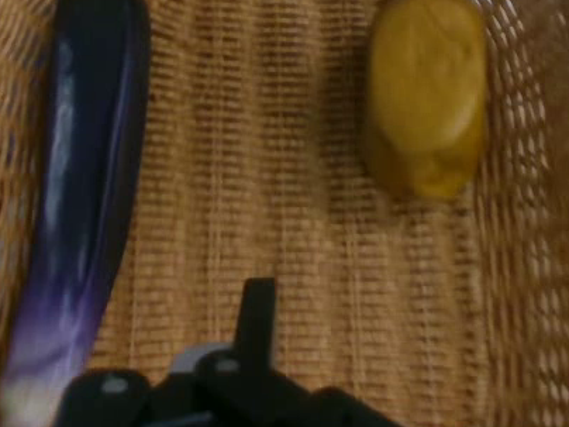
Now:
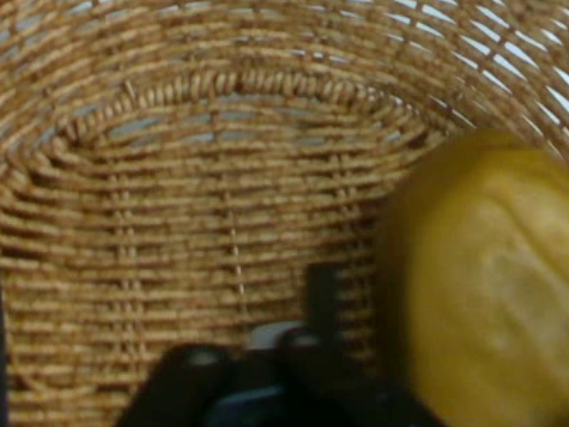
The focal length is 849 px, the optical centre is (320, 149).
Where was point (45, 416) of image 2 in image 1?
[165, 116]
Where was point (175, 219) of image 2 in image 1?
[246, 26]
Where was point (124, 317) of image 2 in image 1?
[212, 72]
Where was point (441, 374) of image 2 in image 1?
[374, 79]
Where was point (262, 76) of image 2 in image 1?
out of view
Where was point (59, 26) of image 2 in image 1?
out of view
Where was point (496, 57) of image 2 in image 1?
out of view
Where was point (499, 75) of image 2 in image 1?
out of view
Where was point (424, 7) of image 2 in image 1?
out of view
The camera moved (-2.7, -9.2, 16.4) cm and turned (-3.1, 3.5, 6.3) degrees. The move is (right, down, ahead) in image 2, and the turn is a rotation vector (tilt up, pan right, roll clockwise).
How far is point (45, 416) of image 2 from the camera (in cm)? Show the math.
Same point in image 1: (165, 116)
Lens distortion: small
Without the rotation = (165, 116) rotated by (3.1, -3.5, -6.3) degrees = (105, 90)
Parallax in y = 90 − 416 = -326 px
Pixels from centre = 90 − 149 = -59 px
Depth = (focal length × move down − pixels from centre × move ahead) / parallax = (849 × (-9.2) − (-59) × 16.4) / (-326) = (-7810.8 − (-967.6)) / (-326) = -6843.2 / (-326) = 21.0 cm
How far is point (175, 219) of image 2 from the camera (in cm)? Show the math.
Same point in image 1: (246, 26)
Lens distortion: small
Without the rotation = (246, 26) rotated by (3.1, -3.5, -6.3) degrees = (177, -10)
Parallax in y = -10 − 219 = -229 px
Pixels from centre = -10 − 149 = -159 px
Depth = (focal length × move down − pixels from centre × move ahead) / parallax = (849 × (-9.2) − (-159) × 16.4) / (-229) = (-7810.8 − (-2607.6)) / (-229) = -5203.2 / (-229) = 22.7 cm
